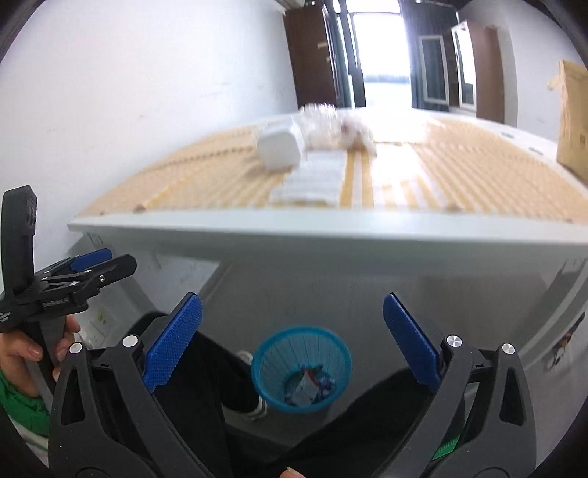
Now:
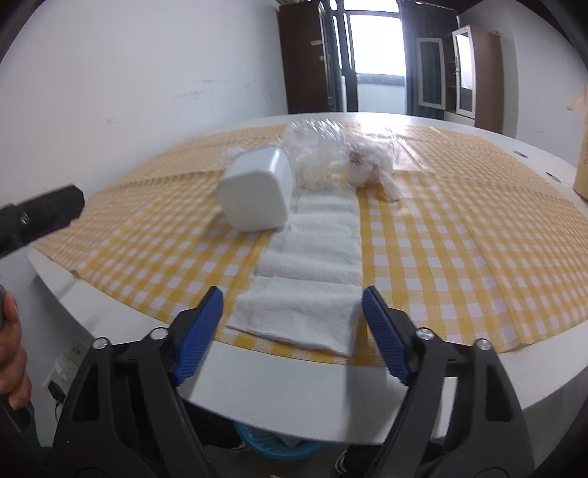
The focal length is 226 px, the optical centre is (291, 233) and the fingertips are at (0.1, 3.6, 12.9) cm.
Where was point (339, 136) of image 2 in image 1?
[333, 114]
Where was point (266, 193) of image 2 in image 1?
[289, 145]
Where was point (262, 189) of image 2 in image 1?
[286, 142]
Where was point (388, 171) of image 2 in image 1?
[369, 136]
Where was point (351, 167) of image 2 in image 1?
[343, 135]
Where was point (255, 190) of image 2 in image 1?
[281, 143]
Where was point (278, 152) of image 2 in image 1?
[294, 123]
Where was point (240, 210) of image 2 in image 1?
[271, 155]
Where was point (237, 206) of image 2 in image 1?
[269, 153]
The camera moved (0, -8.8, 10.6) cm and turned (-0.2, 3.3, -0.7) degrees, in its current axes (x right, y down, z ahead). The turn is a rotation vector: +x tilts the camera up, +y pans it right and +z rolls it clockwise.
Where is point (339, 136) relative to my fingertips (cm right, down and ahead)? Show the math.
Same point in image 1: (333, 114)
Lens distortion: too large to triangulate
Depth ~ 21.3 cm
Right of the camera ~ 4.8 cm
Down from the camera ~ -9.9 cm
Offset = (right, down, depth) - fingertips = (4.8, -9.9, 21.3) - (0.1, 3.6, 12.9) = (4.7, -13.5, 8.4) cm
Is that point where the fingertips would close? no
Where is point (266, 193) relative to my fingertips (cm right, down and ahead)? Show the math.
Same point in image 1: (289, 145)
Lens distortion: too large to triangulate
Depth ~ 17.5 cm
Right of the camera = (x - centre x) * depth / focal length = (266 - 291) * 17.5 / 226 = -1.9 cm
Down from the camera = (y - centre y) * depth / focal length = (193 - 233) * 17.5 / 226 = -3.1 cm
Offset = (right, down, depth) - fingertips = (-1.9, -3.1, 17.5) - (0.1, 3.6, 12.9) = (-2.0, -6.7, 4.6) cm
Is that point where the fingertips would close? no
